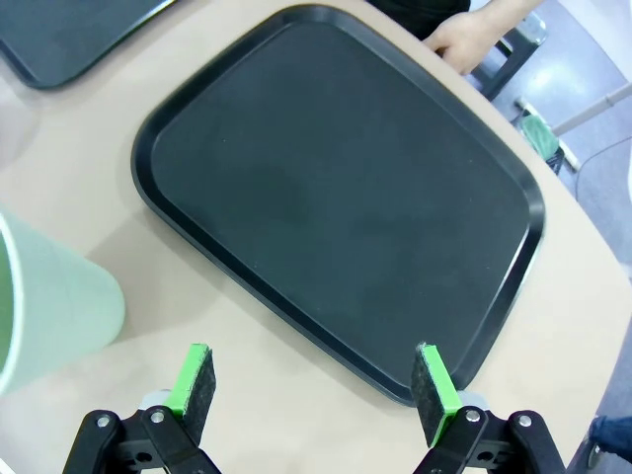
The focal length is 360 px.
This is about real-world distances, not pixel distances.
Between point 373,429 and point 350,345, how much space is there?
78 mm

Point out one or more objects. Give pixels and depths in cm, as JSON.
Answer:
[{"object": "tumbler", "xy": [49, 307], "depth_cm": 11.6}]

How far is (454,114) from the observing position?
1.061ft

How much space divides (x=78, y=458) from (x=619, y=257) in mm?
2198

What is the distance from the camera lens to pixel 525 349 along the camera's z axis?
309 millimetres

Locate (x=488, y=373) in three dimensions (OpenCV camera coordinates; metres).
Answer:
(0.162, 0.122, 0.297)

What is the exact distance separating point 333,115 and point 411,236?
4.92 inches

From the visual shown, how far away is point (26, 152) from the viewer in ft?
0.785

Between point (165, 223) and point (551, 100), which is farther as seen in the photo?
point (551, 100)

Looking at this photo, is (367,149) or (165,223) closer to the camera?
(165,223)

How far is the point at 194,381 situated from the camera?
0.332ft

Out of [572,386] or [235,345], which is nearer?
[235,345]

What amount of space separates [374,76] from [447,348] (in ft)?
0.849

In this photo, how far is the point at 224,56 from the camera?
0.275 metres

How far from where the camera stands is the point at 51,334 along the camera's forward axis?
0.390ft

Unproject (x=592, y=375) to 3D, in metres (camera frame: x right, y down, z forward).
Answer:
(0.340, 0.162, 0.326)

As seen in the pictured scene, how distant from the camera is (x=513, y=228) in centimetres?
32.1

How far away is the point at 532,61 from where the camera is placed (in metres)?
1.547
